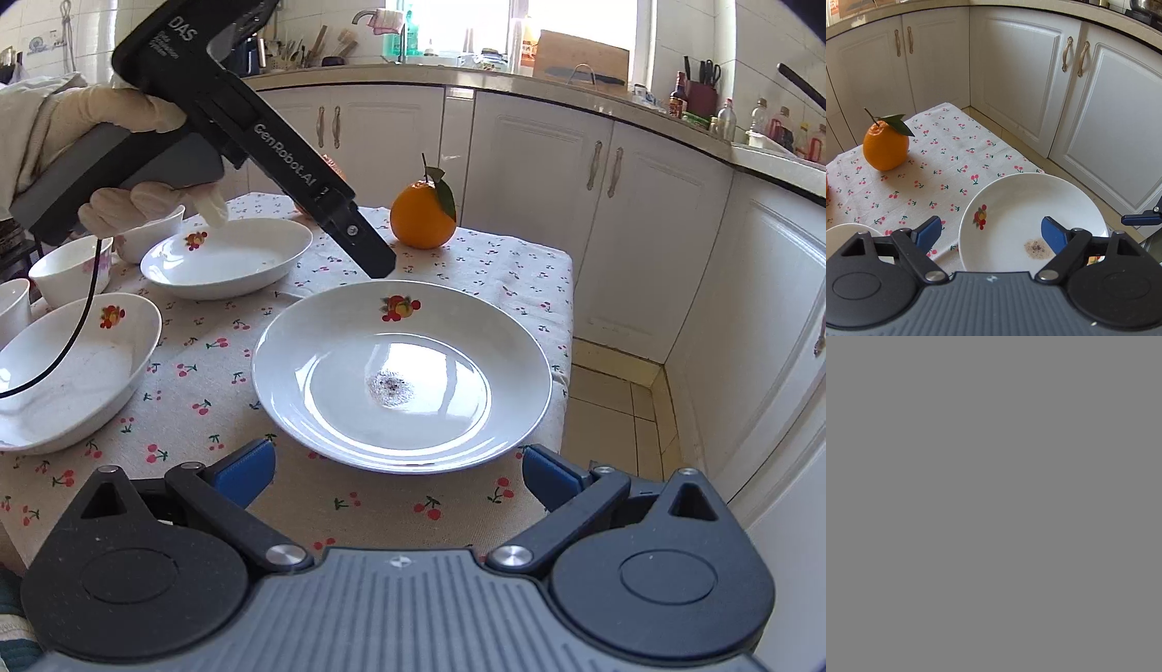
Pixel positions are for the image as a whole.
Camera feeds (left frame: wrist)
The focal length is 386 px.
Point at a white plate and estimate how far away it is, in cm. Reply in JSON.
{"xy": [321, 362], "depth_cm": 25.8}
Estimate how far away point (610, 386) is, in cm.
110.5
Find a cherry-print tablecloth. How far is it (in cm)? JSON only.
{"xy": [196, 357], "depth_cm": 25.7}
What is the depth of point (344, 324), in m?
0.283
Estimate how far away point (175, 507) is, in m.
0.077
